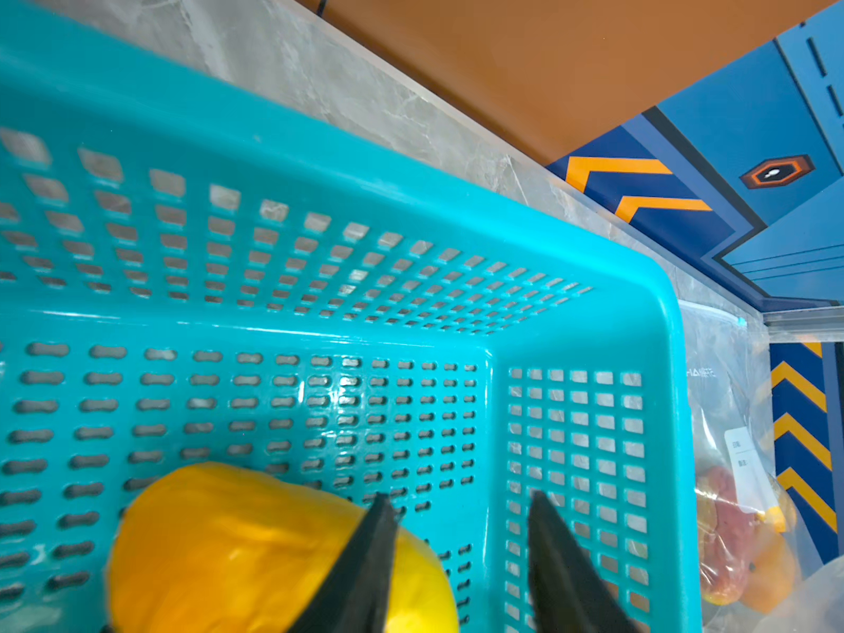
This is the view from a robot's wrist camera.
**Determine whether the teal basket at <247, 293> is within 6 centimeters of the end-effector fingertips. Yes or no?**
no

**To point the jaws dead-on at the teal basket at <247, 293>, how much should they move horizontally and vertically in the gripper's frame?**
8.0 centimeters left; 3.4 centimeters up

